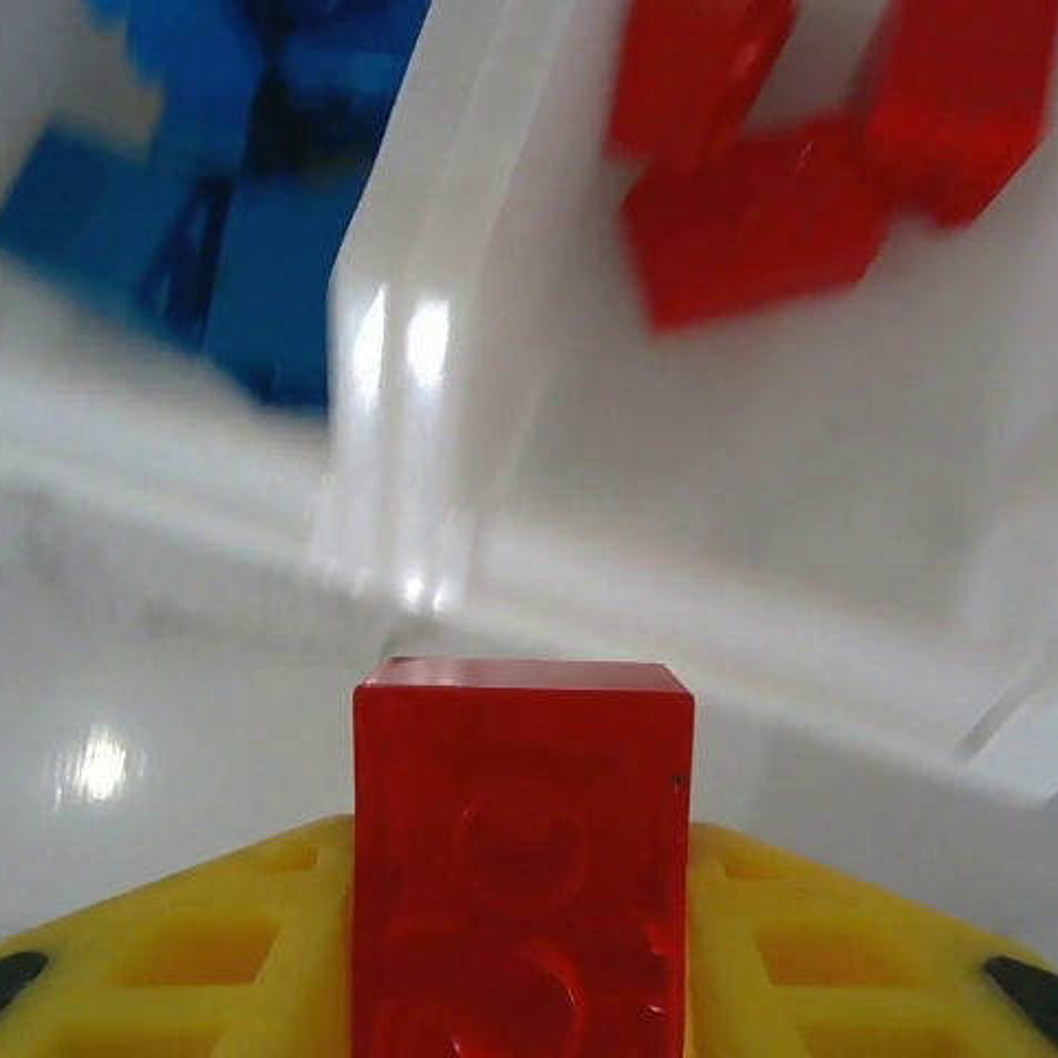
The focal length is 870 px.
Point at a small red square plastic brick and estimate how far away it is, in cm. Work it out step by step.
Pixel: (521, 783)
Edge pixels: (358, 857), (684, 862)
Size in the image = sqrt((684 - 358)^2 + (862 - 857)^2) = 326 px
True size: about 2.8 cm
Distance from the camera = focal length * true size / size in the image = 870 * 2.8 / 326 = 7.5 cm
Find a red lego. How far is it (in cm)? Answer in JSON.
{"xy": [957, 71], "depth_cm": 16.5}
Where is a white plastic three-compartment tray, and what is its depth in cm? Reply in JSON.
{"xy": [902, 512], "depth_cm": 18.4}
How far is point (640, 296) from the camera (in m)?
0.196
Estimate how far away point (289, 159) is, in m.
0.192
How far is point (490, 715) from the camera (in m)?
0.078
